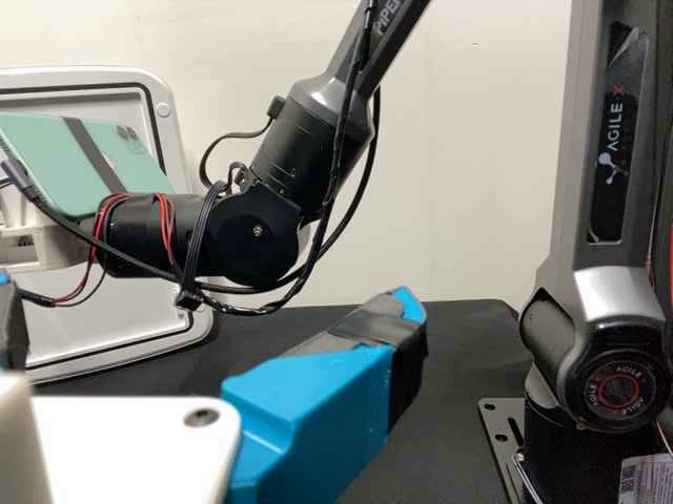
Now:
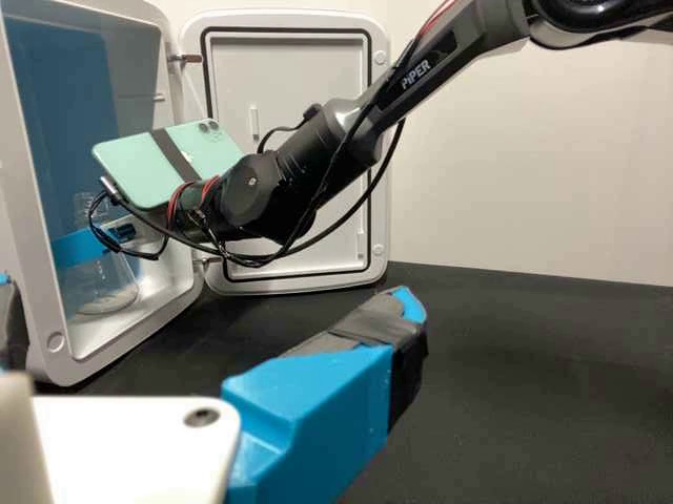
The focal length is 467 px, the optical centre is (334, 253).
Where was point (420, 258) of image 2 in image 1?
[259, 303]
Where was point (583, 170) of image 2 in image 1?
[391, 201]
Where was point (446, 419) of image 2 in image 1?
out of view
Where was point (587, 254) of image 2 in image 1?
[410, 278]
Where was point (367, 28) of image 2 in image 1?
[143, 82]
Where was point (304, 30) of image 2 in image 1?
[66, 88]
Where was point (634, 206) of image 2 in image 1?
[441, 229]
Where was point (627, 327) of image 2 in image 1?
[436, 350]
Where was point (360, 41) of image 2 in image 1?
[136, 95]
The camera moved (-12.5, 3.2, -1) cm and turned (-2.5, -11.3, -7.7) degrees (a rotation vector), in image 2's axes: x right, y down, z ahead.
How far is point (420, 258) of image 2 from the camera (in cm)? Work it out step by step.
Same point in image 1: (259, 303)
Lens distortion: small
Without the rotation = (259, 303) rotated by (2.5, 11.3, 7.7) degrees = (347, 278)
Shift in x = 347 - 420 = -73 px
Pixels from centre = 347 - 334 = 13 px
Depth = (focal length × move right - pixels from centre × move ahead) / shift = (467 × (-12.5) - 13 × (-1)) / (-73) = (-5837.5 - (-13)) / (-73) = -5824.5 / (-73) = 79.8 cm
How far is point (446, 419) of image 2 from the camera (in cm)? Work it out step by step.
Same point in image 1: out of view, so can't triangulate
Depth ≈ 40.9 cm
